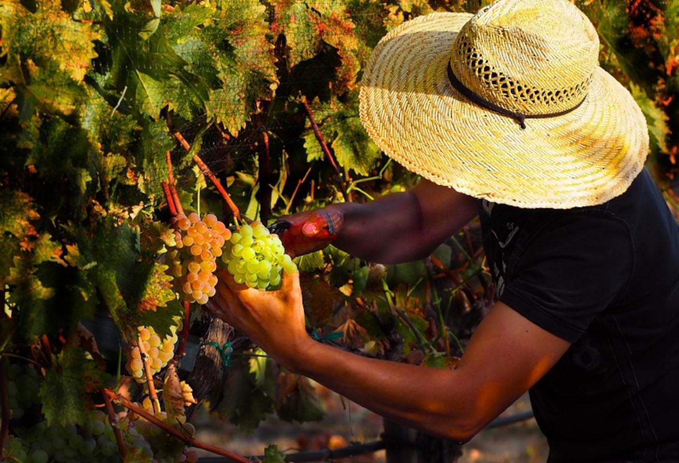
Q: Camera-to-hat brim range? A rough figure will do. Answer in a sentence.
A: In this image, the depth of the hat brim is roughly 1.7 meters.
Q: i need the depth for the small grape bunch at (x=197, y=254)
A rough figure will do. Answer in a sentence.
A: The small grape bunch at (x=197, y=254) appears at a camera distance of 1.7 meters.
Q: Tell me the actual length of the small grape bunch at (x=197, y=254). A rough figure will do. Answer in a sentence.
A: The longest side of the small grape bunch at (x=197, y=254) is approximately 0.1 meters.
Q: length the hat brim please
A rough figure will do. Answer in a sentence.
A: Measured end to end, the hat brim is approximately 0.4 meters.
